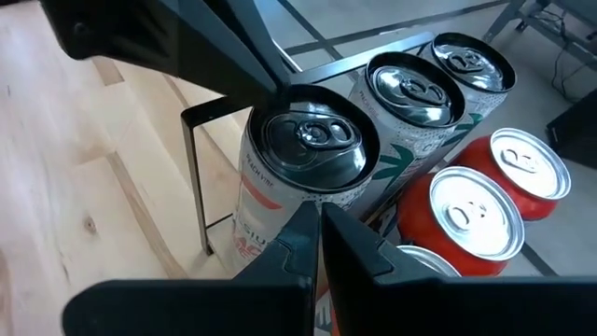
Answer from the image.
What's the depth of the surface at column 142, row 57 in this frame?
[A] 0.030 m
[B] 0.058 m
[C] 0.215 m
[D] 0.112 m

D

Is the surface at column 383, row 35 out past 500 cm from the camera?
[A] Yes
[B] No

B

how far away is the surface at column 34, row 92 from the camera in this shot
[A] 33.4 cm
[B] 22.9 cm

A

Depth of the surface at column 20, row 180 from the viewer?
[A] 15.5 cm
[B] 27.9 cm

B

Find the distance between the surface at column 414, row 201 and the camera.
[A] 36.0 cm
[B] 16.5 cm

B

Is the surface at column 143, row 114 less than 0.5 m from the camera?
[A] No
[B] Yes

B

